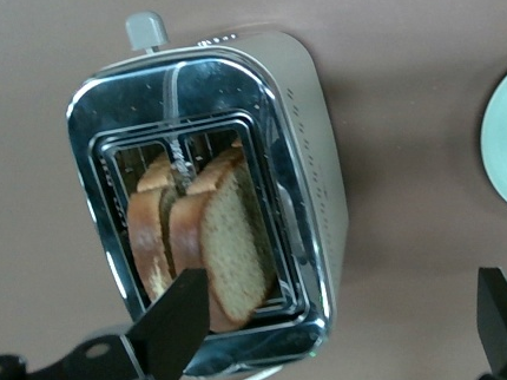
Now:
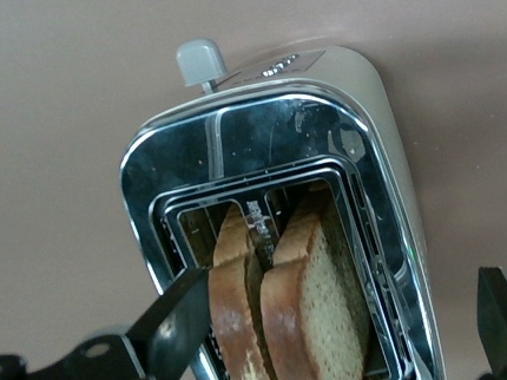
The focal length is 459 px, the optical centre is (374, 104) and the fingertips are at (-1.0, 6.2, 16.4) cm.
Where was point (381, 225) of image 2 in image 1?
[279, 170]
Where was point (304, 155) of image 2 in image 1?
[218, 107]
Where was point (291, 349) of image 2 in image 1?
[191, 258]
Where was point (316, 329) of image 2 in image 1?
[216, 247]
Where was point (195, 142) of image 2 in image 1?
[129, 91]
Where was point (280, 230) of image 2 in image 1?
[197, 171]
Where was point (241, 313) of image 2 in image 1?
[152, 227]
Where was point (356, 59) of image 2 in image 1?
[291, 43]
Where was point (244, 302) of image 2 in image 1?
[156, 219]
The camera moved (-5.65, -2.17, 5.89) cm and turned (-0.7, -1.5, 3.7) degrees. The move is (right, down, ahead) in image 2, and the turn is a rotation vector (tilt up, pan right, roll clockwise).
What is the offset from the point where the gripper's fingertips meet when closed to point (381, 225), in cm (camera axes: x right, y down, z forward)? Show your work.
Match in image 1: (279, 170)
Lens distortion: small
Without the rotation = (279, 170) rotated by (0.7, 1.5, -3.7) degrees = (296, 170)
Disparity in x = 296 - 381 = -85 px
Pixels from centre = 296 - 374 = -78 px
Depth = (focal length × move right - pixels from centre × move ahead) / disparity = (459 × (-5.65) - (-78) × 5.89) / (-85) = (-2593.35 - (-459.42)) / (-85) = -2133.93 / (-85) = 25.1 cm
Right of the camera = (x - centre x) × depth / focal length = (381 - 374) × 25.1 / 459 = 0.4 cm
Down from the camera = (y - centre y) × depth / focal length = (225 - 104) × 25.1 / 459 = 6.6 cm
Offset = (right, down, depth) - fingertips = (0.4, 6.6, 25.1) - (-1.0, 6.2, 16.4) = (1.4, 0.4, 8.7) cm
Is that point where the fingertips would close? no
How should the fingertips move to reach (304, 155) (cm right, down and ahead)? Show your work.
Match in image 1: (218, 107)
Lens distortion: small
Without the rotation = (218, 107) rotated by (0.7, 1.5, -3.7) degrees = (232, 111)
Disparity in x = 232 - 304 = -72 px
Pixels from centre = 232 - 374 = -142 px
Depth = (focal length × move right - pixels from centre × move ahead) / disparity = (459 × (-5.65) - (-142) × 5.89) / (-72) = (-2593.35 - (-836.38)) / (-72) = -1756.97 / (-72) = 24.4 cm
Right of the camera = (x - centre x) × depth / focal length = (304 - 374) × 24.4 / 459 = -3.7 cm
Down from the camera = (y - centre y) × depth / focal length = (155 - 104) × 24.4 / 459 = 2.7 cm
Offset = (right, down, depth) - fingertips = (-3.7, 2.7, 24.4) - (-1.0, 6.2, 16.4) = (-2.7, -3.5, 8.0) cm
Is that point where the fingertips would close? no
